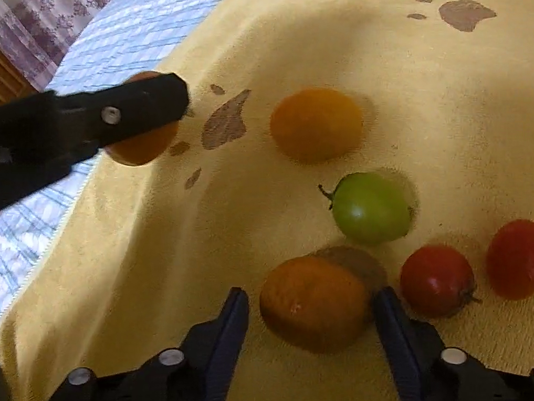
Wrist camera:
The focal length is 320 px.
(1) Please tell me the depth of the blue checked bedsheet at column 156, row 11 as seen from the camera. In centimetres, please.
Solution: 37.0 centimetres, roughly.
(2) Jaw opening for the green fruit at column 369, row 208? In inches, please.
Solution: 1.1 inches
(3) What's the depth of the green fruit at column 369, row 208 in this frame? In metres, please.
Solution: About 0.119 metres from the camera.
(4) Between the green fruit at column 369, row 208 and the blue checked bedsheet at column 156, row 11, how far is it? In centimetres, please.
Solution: Looks like 46.3 centimetres.
